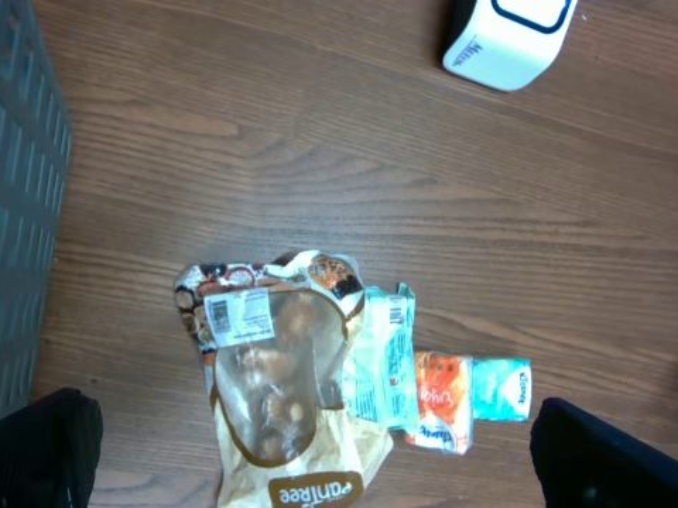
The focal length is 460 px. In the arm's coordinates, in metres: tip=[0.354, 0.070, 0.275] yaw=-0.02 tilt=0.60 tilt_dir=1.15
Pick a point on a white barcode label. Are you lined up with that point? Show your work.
White barcode label: at (236, 311)
Spot straight below the gripper: (221, 331)
Error right in the picture ≈ 0.010 m
Error up in the picture ≈ 0.015 m
Picture right, in the arm's axes = (cos(yaw), sin(yaw)) = (cos(-0.02), sin(-0.02)) = (1.000, -0.020)
Picture up, in the arm's axes = (-sin(yaw), cos(yaw)) = (0.020, 1.000)
Move = error right × picture right + error up × picture up = 0.010 × (1.000, -0.020) + 0.015 × (0.020, 1.000) = (0.010, 0.015) m
Goal = tip + move = (0.354, 0.070) + (0.010, 0.015) = (0.364, 0.085) m
Distance to move = √(0.010² + 0.015²) = 0.018 m
Lined up (within 0.02 m)? 0.018 < 0.02, so yes
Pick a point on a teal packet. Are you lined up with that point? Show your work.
Teal packet: at (500, 383)
Spot straight below the gripper: (221, 331)
Error right in the picture ≈ 0.241 m
Error up in the picture ≈ -0.048 m
Picture right, in the arm's axes = (cos(yaw), sin(yaw)) = (cos(-0.02), sin(-0.02)) = (1.000, -0.020)
Picture up, in the arm's axes = (-sin(yaw), cos(yaw)) = (0.020, 1.000)
Move = error right × picture right + error up × picture up = 0.241 × (1.000, -0.020) + (-0.048) × (0.020, 1.000) = (0.240, -0.053) m
Goal = tip + move = (0.354, 0.070) + (0.240, -0.053) = (0.594, 0.017) m
Distance to move = √(0.240² + (-0.053)²) = 0.246 m
Lined up (within 0.02 m)? 0.246 ≥ 0.02, so no
